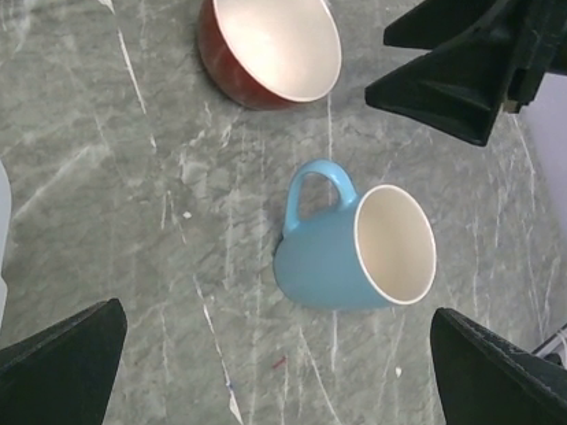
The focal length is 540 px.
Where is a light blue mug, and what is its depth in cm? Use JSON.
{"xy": [343, 274], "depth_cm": 35.3}
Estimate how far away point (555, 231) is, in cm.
75.9
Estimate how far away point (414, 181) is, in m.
0.562
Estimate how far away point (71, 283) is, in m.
0.322
